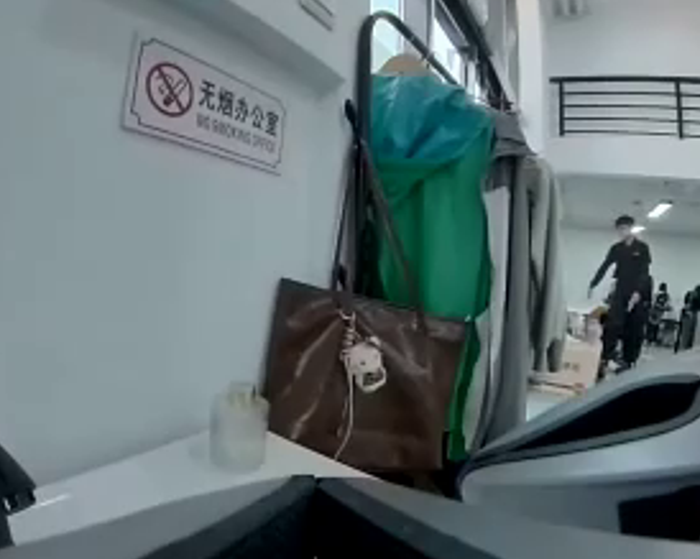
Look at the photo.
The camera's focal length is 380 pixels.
What's the distance from my viewpoint to the point at (310, 159) in mm?
Answer: 597
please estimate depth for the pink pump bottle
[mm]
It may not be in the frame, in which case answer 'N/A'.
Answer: N/A
Find the distance between the point at (243, 534) and the bag near (369, 376). [mm]
It may not be in the frame, in which case answer 'N/A'.
Answer: 492
